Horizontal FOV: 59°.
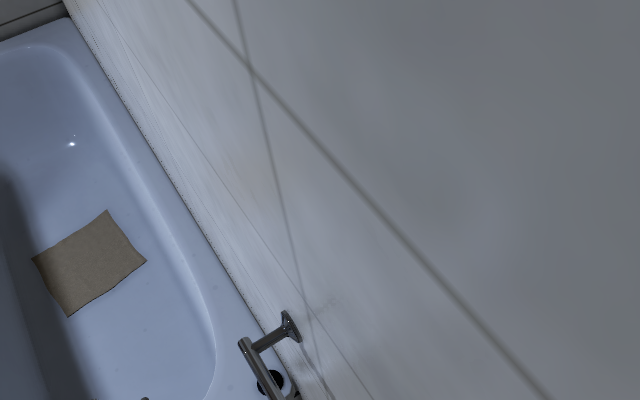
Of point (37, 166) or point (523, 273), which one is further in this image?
point (37, 166)

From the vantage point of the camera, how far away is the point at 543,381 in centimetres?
19.9

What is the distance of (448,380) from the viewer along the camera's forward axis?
11.48 inches

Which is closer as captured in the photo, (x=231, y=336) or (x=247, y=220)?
(x=247, y=220)

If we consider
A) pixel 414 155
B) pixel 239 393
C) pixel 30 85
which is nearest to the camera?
pixel 414 155

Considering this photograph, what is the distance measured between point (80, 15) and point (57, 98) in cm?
71.9

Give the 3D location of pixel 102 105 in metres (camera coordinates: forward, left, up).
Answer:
(1.781, 0.689, 0.299)

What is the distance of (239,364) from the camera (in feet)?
3.990

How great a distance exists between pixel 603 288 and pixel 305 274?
36.3 centimetres

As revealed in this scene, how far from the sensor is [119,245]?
196.2cm

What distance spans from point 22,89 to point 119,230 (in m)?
0.663

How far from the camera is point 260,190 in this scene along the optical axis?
1.607ft

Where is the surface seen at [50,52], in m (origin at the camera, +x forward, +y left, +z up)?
(2.009, 0.963, 0.527)

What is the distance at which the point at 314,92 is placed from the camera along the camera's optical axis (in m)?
0.259

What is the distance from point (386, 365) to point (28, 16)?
84.26 inches

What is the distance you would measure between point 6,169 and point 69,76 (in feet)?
1.543

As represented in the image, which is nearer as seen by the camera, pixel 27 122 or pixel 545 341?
pixel 545 341

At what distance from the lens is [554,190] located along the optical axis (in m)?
0.144

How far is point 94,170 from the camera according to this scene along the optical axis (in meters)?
2.190

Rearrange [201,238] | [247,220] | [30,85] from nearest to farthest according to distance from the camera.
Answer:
[247,220]
[201,238]
[30,85]

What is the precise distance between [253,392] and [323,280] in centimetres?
82.1

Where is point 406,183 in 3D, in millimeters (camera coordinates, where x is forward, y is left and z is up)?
(220, -34, 6)

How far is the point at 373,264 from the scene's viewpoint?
0.308 m
